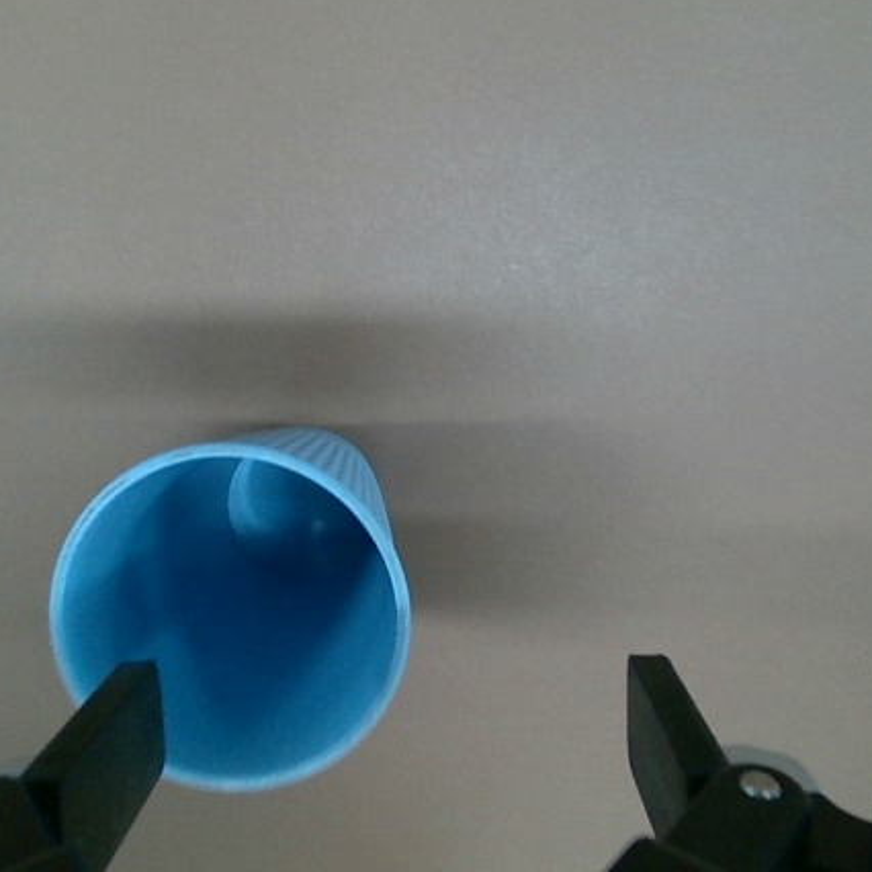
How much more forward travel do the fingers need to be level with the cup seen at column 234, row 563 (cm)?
About 11.4 centimetres along the axis.
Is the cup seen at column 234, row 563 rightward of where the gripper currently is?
no
